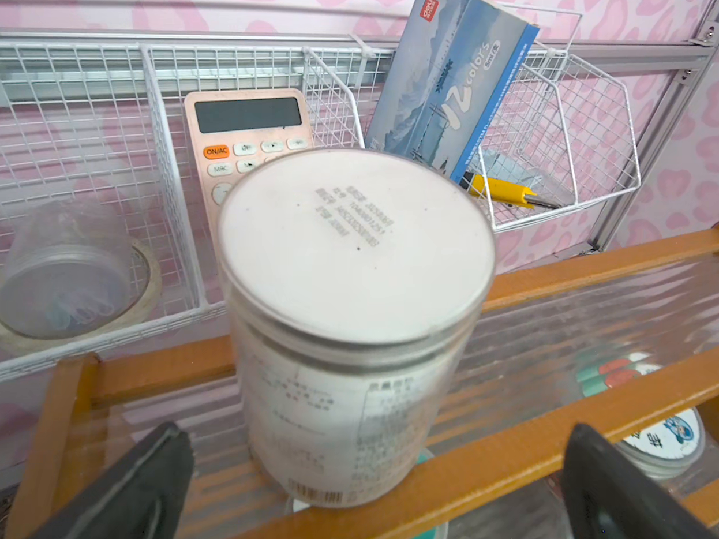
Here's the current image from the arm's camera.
Can you tell me how I should move the hand, sideways, vertically and forward or back, to get to the white-lidded jar at (356, 256) in cm?
left by 0.5 cm, up by 3.3 cm, forward by 2.8 cm

